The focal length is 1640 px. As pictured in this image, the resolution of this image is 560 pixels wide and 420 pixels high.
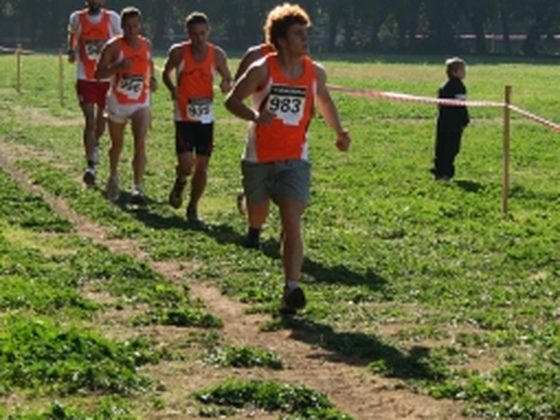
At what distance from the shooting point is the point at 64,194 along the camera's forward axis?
54.5ft

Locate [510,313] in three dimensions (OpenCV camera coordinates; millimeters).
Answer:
(1471, 659, 10488)

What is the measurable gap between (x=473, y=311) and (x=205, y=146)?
187 inches

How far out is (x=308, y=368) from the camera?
8871 mm

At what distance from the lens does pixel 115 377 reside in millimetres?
8382

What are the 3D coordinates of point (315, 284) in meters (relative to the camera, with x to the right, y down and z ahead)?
(0.25, 0.52, 11.47)

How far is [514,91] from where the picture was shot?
39384 millimetres

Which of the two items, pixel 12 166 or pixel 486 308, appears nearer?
pixel 486 308

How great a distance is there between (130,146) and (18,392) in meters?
13.4

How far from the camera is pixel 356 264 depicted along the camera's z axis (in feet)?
40.6

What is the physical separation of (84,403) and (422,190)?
993cm

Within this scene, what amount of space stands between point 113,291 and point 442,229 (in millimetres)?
4188

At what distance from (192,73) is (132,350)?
19.7ft

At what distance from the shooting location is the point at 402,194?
17.0 m

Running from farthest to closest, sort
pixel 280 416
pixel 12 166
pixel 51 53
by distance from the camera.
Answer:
pixel 51 53
pixel 12 166
pixel 280 416

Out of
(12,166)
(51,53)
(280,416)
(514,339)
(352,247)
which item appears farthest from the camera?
(51,53)

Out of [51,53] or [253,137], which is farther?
[51,53]

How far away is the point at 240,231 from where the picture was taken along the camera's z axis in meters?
14.0

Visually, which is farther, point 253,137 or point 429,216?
point 429,216

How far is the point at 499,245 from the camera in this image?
13.5 metres

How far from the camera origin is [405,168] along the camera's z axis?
64.5 feet

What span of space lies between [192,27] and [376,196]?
335cm

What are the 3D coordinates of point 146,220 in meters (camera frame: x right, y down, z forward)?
(-1.19, 0.10, 14.72)
